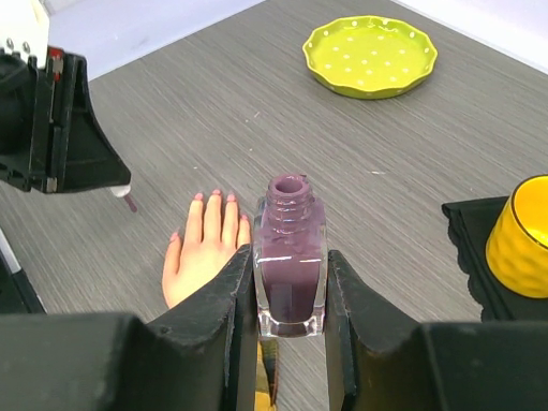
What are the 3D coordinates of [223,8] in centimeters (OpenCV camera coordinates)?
(-9.3, -36.8, 79.2)

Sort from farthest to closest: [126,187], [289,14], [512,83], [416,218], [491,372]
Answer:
[289,14], [512,83], [416,218], [126,187], [491,372]

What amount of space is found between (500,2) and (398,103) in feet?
0.812

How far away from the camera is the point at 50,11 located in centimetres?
27.8

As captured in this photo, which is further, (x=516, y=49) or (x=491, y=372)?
(x=516, y=49)

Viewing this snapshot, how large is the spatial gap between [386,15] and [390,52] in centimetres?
12.2

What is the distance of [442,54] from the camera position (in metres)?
0.630

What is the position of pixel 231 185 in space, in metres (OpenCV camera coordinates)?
(-0.050, -0.024, 0.507)

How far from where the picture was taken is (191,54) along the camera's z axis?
2.245 feet

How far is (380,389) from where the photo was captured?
0.169 ft

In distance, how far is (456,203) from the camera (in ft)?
1.484

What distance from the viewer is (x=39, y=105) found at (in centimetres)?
27.8

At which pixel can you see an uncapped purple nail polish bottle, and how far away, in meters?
(291, 245), 0.111 meters

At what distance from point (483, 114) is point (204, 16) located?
0.518 m

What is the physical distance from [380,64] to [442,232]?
11.58 inches

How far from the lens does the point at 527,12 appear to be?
1.947 feet

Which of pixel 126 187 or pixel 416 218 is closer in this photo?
pixel 126 187

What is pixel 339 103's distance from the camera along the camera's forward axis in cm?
58.1
